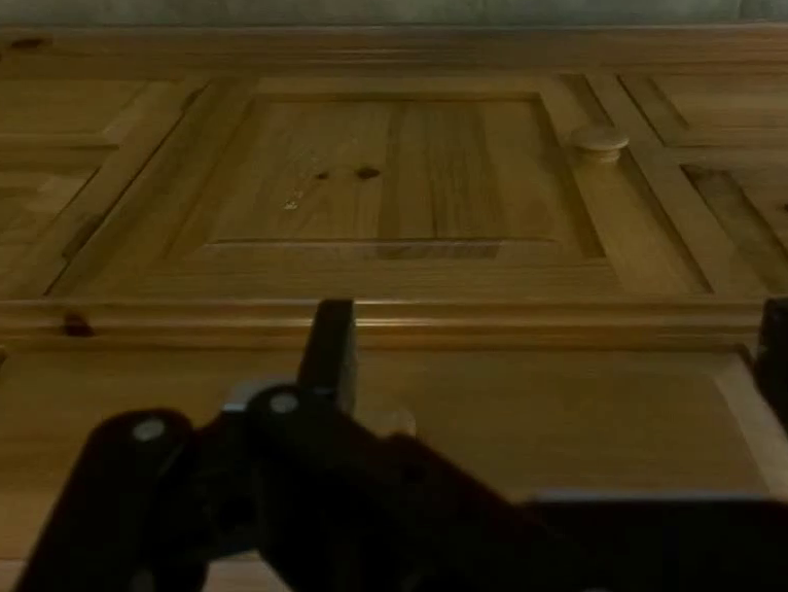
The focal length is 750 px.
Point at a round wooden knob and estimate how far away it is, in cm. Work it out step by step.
Position in the image: (601, 142)
Endpoints: (570, 138), (625, 147)
Apparent size = √((625 − 570)² + (147 − 138)²) = 56 px
True size ≈ 4.4 cm
Depth = focal length × true size ÷ apparent size = 750 × 4.4 ÷ 56 = 58.9 cm
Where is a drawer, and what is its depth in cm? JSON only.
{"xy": [554, 420], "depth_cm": 34.2}
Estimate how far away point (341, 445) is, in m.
0.101
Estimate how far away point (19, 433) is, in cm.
33.5
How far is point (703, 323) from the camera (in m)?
0.394
